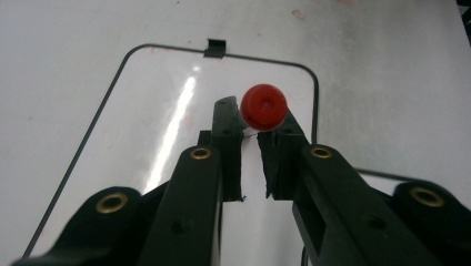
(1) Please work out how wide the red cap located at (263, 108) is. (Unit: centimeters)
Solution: 1.5 centimeters.
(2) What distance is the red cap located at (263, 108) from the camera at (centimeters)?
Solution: 7.8 centimeters.
